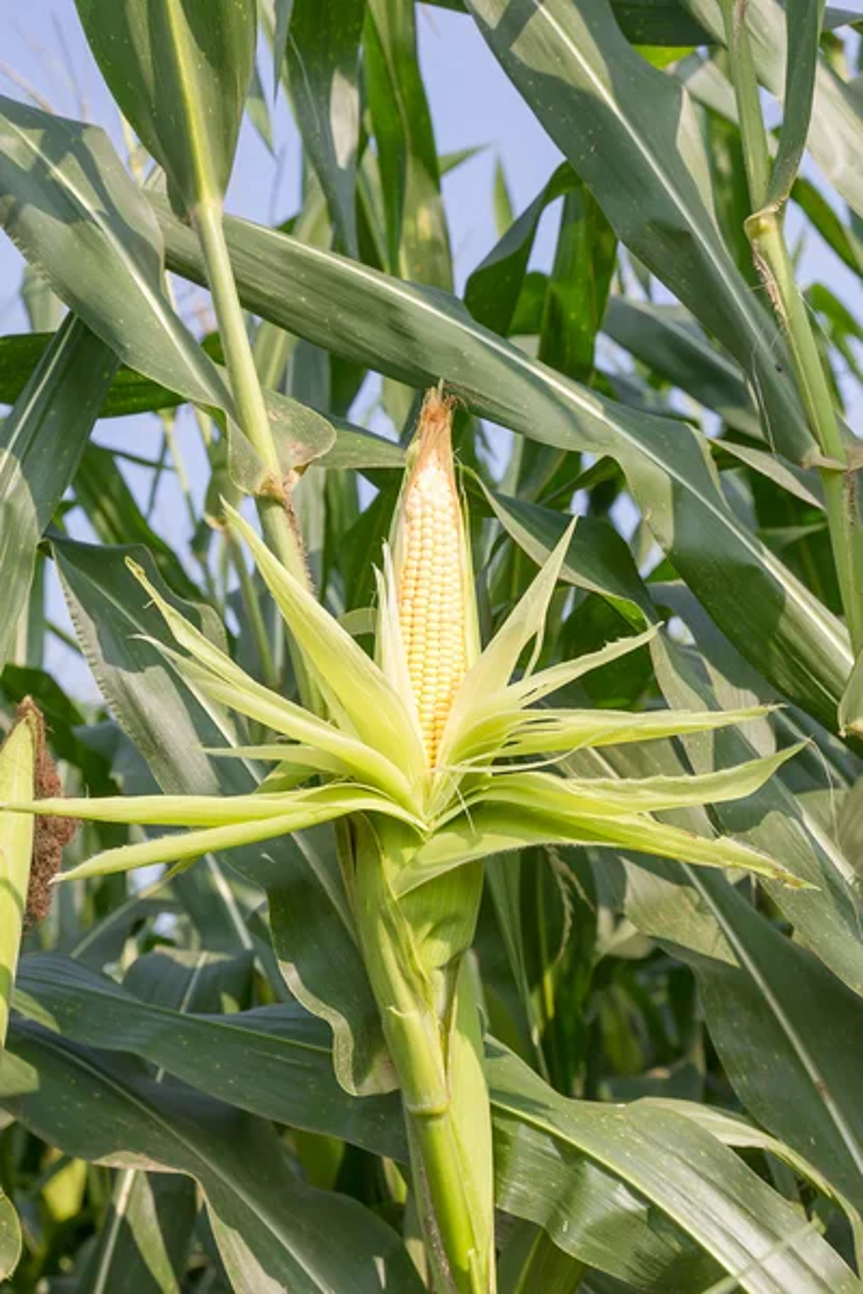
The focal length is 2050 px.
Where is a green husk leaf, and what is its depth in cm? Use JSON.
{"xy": [339, 665], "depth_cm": 88.8}
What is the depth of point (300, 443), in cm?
105.7
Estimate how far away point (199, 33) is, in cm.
108.2
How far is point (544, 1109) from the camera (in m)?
1.052
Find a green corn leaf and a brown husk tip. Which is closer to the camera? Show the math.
Green corn leaf: pixel (553, 419), depth ~ 117.8 cm
Brown husk tip: pixel (44, 827), depth ~ 103.1 cm
Depths: 103.1 < 117.8
Closer: brown husk tip
